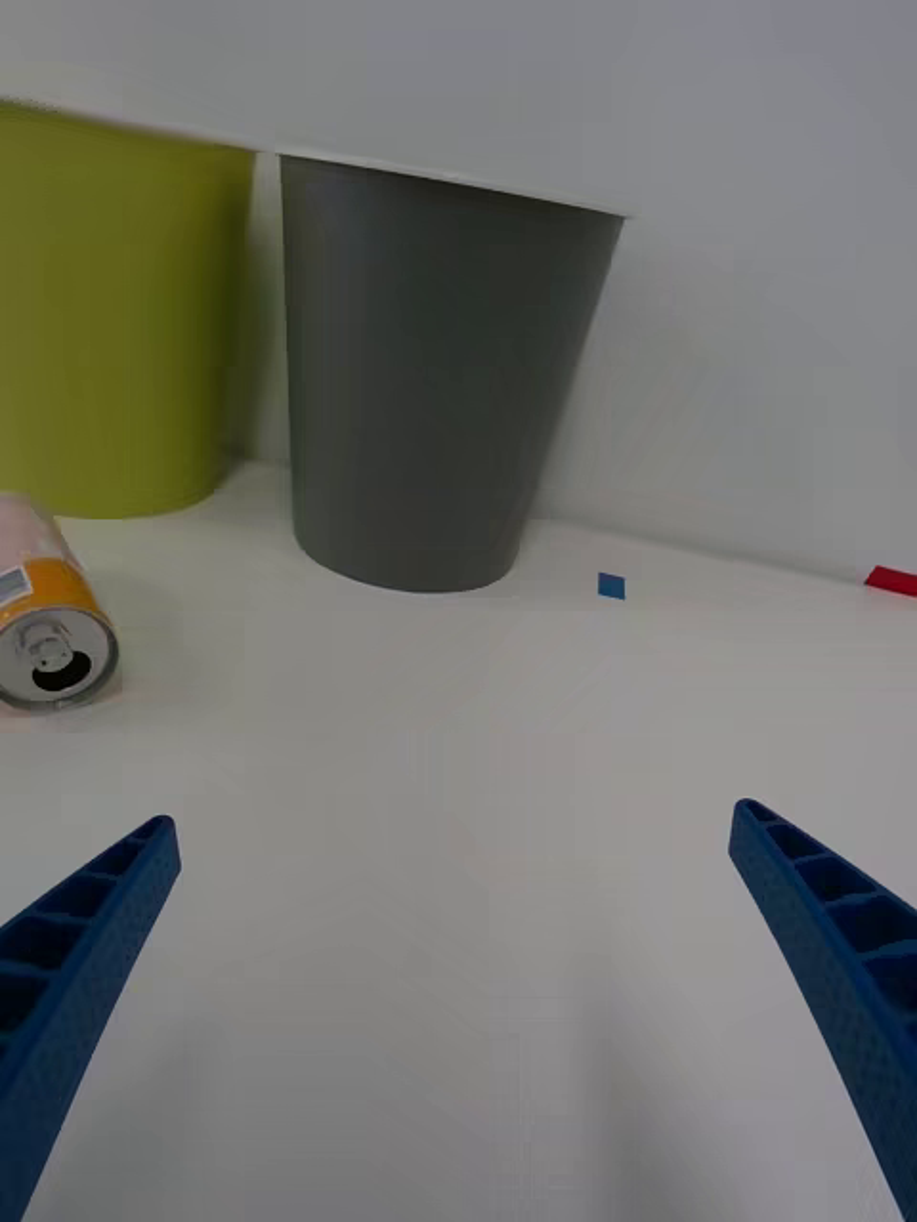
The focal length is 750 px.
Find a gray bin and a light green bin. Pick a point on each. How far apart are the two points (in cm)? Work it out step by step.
Gray bin: pixel (430, 371), depth ~ 39.6 cm
Light green bin: pixel (119, 287), depth ~ 41.8 cm
Difference in the image plane ~ 18.4 cm
Depth difference = 41.8 - 39.6 = 2.2 cm
Distance = sqrt(difference in the image plane**2 + depth difference**2) = sqrt(18.4**2 + 2.2**2) = 18.5 cm
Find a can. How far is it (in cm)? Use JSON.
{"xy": [52, 638], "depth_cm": 30.7}
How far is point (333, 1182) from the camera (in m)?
0.186
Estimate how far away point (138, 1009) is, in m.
0.215
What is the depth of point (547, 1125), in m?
0.206
